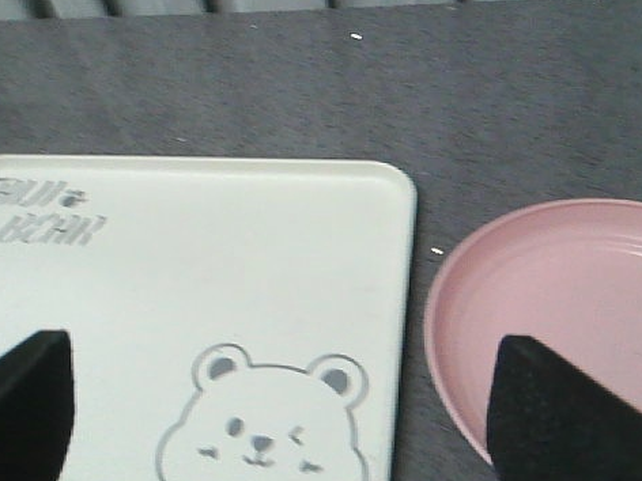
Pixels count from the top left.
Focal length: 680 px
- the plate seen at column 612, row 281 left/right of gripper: right
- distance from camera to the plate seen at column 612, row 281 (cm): 40
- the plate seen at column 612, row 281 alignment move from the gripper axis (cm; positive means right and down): 19, 11
